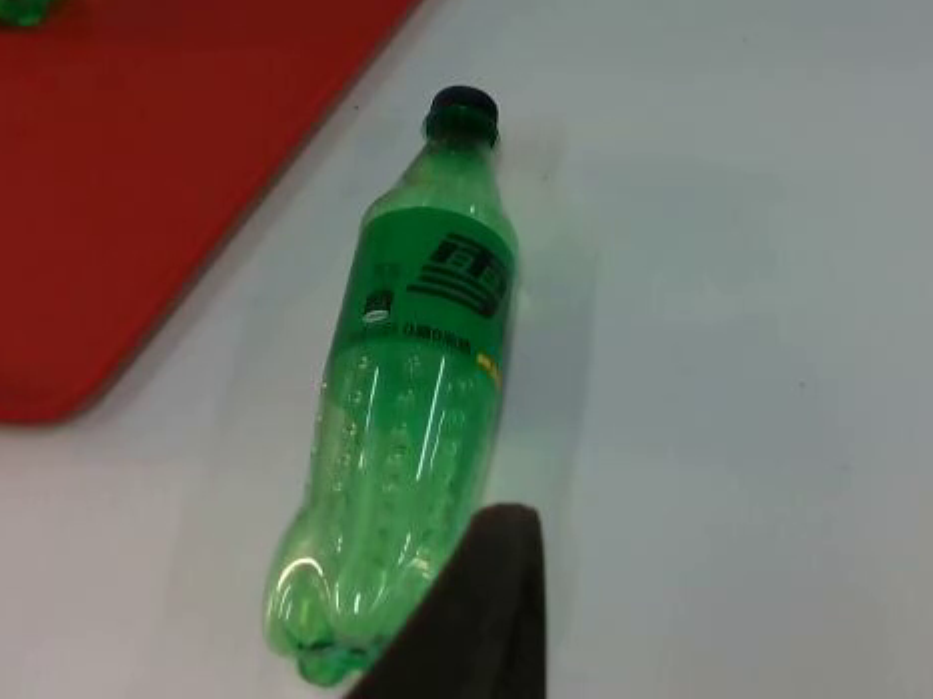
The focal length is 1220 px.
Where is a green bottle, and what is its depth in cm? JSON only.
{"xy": [409, 403], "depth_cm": 39.4}
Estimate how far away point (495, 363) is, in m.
0.427
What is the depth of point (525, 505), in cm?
42.5
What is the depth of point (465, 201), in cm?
45.6
